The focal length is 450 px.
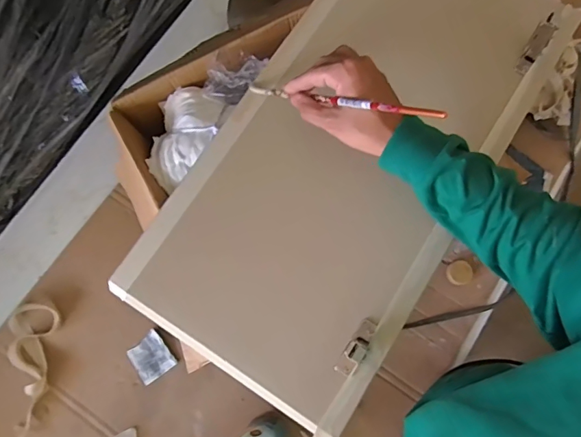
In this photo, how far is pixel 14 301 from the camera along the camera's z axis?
78.7 cm

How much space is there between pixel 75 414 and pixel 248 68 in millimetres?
583

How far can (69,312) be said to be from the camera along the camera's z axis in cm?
75.7

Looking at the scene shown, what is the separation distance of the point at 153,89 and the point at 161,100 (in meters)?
0.018

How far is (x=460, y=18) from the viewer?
52.5cm

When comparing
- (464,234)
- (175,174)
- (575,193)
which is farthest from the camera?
(575,193)

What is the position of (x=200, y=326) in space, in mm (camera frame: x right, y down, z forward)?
(-96, 117, 505)

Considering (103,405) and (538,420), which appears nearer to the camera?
(538,420)

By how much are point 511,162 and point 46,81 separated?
2.358 ft

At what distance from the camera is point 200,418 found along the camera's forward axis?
0.709 m

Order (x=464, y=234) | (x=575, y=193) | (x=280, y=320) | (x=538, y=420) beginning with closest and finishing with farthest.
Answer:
1. (x=538, y=420)
2. (x=464, y=234)
3. (x=280, y=320)
4. (x=575, y=193)

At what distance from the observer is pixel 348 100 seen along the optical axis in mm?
420

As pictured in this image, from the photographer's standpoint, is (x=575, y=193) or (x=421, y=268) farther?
(x=575, y=193)

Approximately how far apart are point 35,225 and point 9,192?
0.109 m

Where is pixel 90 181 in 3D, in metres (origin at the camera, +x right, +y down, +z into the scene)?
(-0.338, -0.065, 0.804)

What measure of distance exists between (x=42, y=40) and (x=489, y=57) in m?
0.606

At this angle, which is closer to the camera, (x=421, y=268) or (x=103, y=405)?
(x=421, y=268)

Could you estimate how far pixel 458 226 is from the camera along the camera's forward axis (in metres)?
0.464

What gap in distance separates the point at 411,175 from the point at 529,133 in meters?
0.446

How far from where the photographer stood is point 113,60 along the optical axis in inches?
29.99

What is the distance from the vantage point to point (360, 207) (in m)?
0.529

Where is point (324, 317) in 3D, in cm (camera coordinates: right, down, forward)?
(4.1, 11.4, 51.7)

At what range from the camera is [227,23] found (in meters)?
0.798
